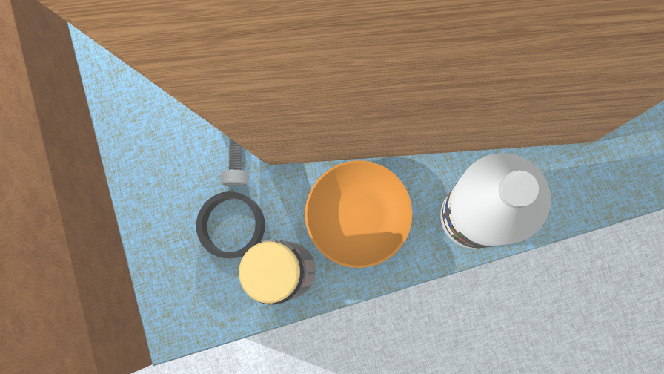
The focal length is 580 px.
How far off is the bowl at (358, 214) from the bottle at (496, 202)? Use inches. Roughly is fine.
12 inches
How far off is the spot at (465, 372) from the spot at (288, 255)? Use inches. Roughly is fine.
41 inches
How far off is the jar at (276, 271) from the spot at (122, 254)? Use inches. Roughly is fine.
22 inches
